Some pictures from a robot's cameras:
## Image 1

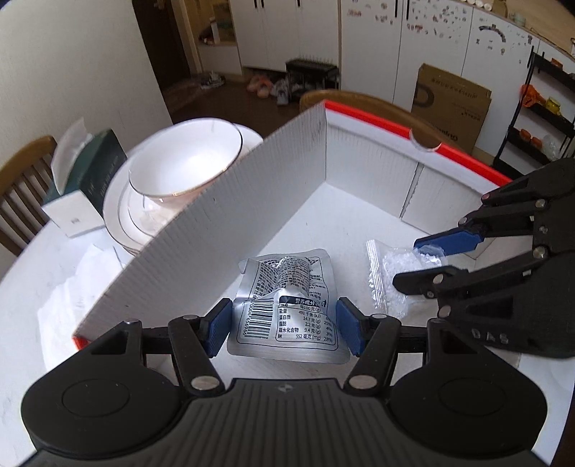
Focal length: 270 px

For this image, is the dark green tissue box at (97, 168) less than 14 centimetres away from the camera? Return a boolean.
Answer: False
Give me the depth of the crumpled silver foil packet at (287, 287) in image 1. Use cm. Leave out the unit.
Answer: 15.1
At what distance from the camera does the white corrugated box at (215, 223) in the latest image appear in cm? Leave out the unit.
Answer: 19.3
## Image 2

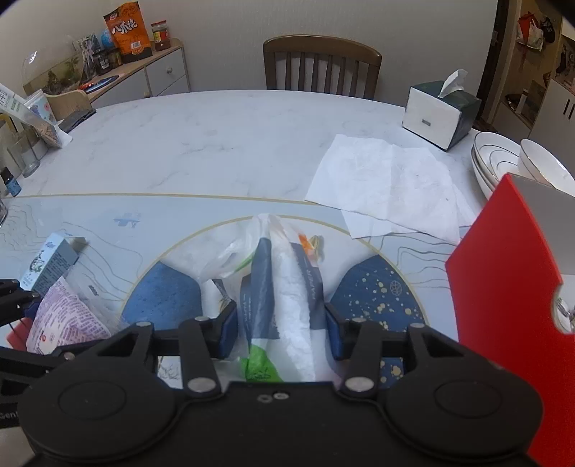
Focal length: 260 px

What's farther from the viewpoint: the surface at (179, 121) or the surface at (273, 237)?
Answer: surface at (179, 121)
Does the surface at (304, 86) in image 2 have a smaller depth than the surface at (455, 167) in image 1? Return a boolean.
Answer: False
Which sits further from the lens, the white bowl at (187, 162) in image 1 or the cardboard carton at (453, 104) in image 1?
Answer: cardboard carton
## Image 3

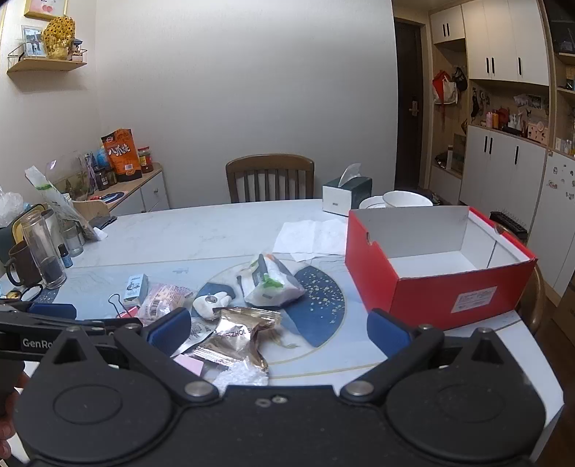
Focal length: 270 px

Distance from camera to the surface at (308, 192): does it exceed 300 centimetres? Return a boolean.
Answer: False
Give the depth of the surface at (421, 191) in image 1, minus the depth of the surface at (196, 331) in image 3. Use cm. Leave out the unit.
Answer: -12.8
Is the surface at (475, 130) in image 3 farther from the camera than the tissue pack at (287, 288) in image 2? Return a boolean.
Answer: True
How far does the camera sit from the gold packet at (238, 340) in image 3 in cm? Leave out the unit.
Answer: 30.7
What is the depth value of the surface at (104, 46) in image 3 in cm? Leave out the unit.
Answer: 97.5
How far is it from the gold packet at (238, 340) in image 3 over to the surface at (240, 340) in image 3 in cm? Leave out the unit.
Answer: 0.2
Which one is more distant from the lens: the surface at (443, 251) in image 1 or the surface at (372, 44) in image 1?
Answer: surface at (372, 44) in image 1
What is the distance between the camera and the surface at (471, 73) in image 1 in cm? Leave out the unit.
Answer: 103.6
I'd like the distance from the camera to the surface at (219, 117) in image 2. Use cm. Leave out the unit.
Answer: 38.2
